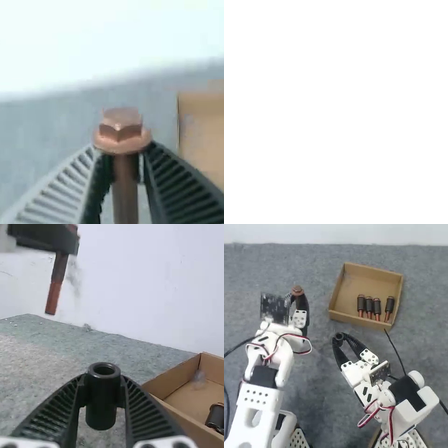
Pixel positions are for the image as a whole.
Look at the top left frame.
distance camera the box at (222, 127)
13.9 inches.
What's the camera depth reading for the copper bolt at (125, 185)?
4.6 inches.
Let me check the distance from the box at (222, 127) to the copper bolt at (125, 185).
10.4 inches.
Does the spot at pixel (128, 193) lie farther from the camera than the spot at pixel (32, 71)?
No.
How far is the spot at pixel (104, 134) from me, looking through this camera?
4.4 inches.
Can you estimate how far the spot at pixel (32, 71) is from the spot at pixel (128, 193)?
14.2 inches.
